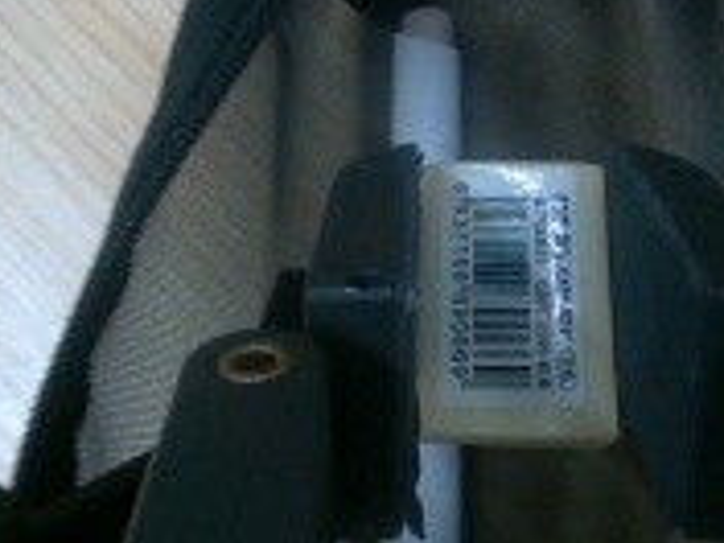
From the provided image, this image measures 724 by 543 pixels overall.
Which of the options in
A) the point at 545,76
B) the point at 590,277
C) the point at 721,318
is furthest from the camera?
the point at 545,76

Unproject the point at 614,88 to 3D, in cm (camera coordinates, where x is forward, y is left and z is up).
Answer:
(16.5, -4.8, 3.5)

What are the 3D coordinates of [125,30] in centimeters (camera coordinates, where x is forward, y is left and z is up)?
(18.6, 4.9, 5.0)

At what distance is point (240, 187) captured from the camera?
165 mm

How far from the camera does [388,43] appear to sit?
0.564ft

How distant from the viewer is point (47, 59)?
18.7 centimetres

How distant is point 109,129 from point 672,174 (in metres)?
0.124

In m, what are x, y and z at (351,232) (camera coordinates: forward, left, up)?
(0.086, 0.001, 0.004)

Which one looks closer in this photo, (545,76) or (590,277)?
(590,277)

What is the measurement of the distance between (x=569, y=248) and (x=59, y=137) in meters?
0.122

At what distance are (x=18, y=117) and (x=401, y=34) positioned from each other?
8.0cm

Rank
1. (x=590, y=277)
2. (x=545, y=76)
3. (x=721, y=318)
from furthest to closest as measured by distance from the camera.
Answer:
(x=545, y=76)
(x=590, y=277)
(x=721, y=318)

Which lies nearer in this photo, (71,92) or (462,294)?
(462,294)

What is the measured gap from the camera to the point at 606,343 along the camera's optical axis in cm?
9.5

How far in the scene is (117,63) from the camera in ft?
0.605

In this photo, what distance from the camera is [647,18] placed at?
0.547 feet

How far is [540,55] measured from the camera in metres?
0.169

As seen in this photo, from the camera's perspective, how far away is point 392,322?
0.076m

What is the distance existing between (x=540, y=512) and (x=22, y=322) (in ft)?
0.332

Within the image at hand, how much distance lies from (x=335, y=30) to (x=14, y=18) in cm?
7.1

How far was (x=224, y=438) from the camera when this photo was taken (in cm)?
6.5

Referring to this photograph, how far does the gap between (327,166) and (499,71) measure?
0.125 feet

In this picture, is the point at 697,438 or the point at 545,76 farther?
the point at 545,76
